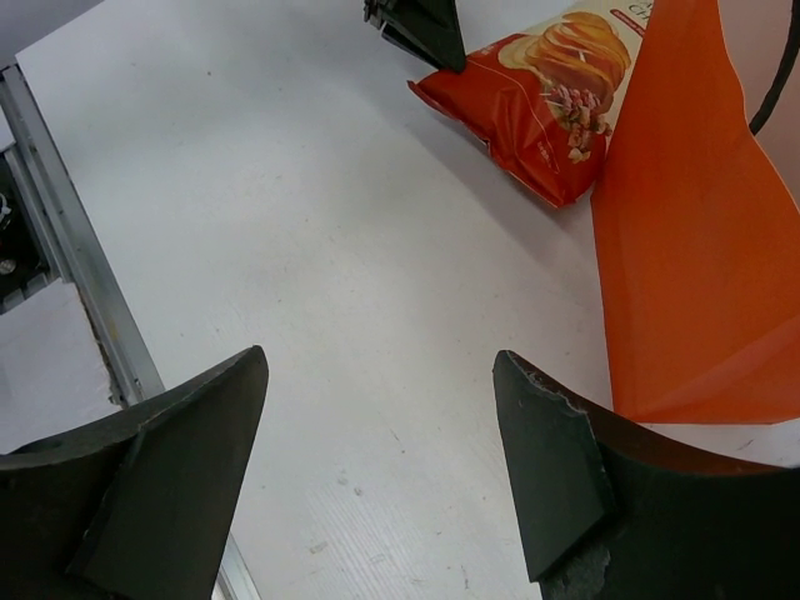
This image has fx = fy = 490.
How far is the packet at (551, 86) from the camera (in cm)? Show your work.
Actual size ≈ 13.6 cm
Edge pixels: (525, 31), (594, 178)
Size in the image = √((594 − 525)² + (178 − 31)²) = 162 px
Distance = focal length × actual size ÷ size in the image = 490 × 13.6 ÷ 162 = 41.1 cm
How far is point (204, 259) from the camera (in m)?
0.505
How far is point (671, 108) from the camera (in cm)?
25.2
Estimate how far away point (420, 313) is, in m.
0.443
